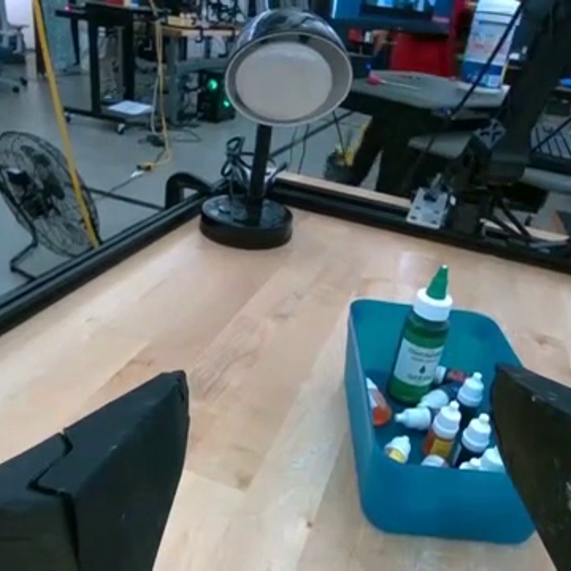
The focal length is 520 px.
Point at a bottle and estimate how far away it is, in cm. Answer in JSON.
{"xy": [427, 325], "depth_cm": 37.3}
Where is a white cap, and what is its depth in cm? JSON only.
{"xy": [476, 438], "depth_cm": 34.2}
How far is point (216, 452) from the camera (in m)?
0.36
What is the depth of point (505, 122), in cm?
65.7
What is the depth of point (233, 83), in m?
0.49
